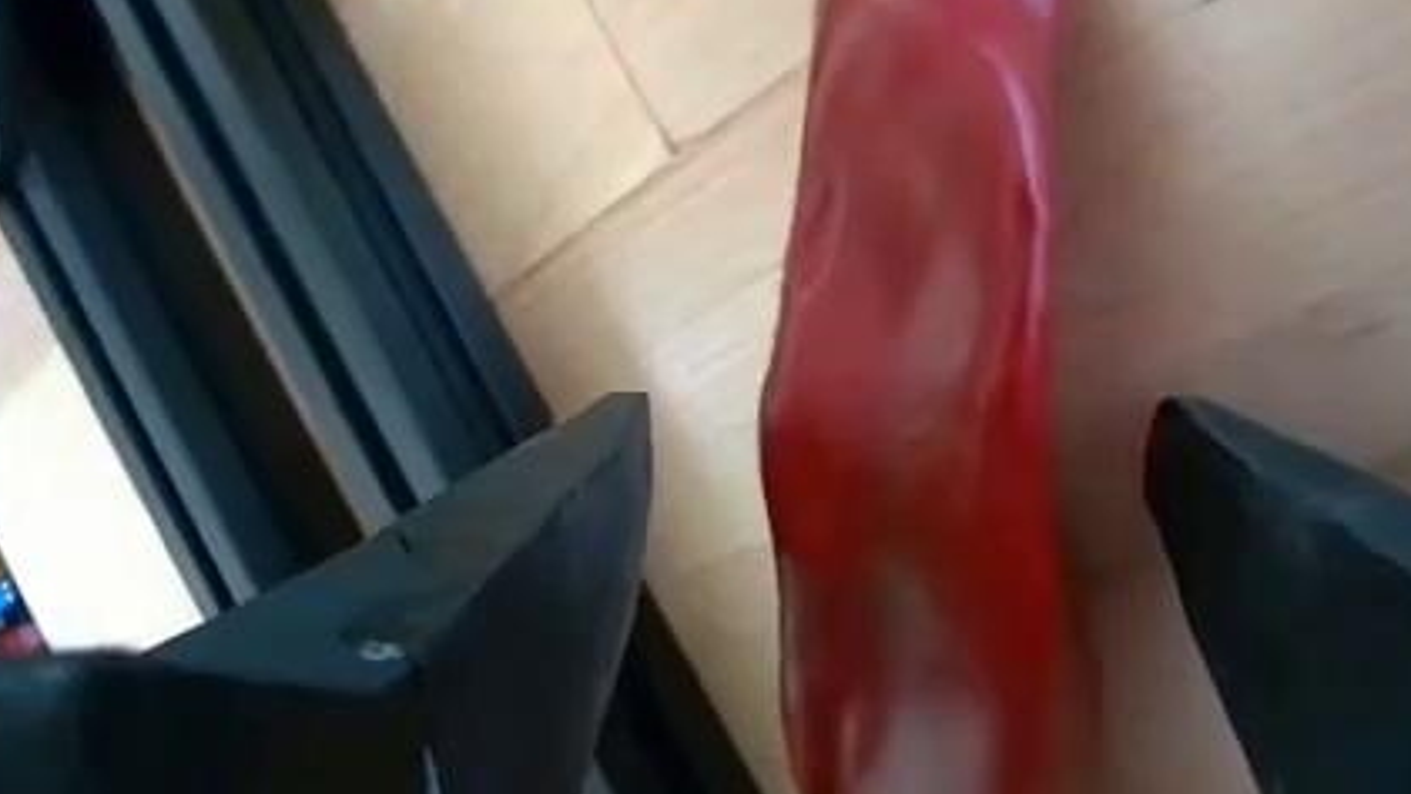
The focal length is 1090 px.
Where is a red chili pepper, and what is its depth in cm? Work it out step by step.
Pixel: (909, 397)
Endpoints: (778, 340), (1046, 337)
Span in pixels = √((1046 − 778)² + (340 − 337)²) = 268 px
True span ≈ 2.3 cm
Depth = focal length × true span / span in pixels = 1090 × 2.3 / 268 = 9.4 cm
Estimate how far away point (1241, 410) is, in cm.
10.5
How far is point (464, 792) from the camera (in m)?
0.064
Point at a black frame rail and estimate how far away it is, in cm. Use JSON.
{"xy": [326, 433], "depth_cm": 15.3}
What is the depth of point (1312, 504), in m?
0.080
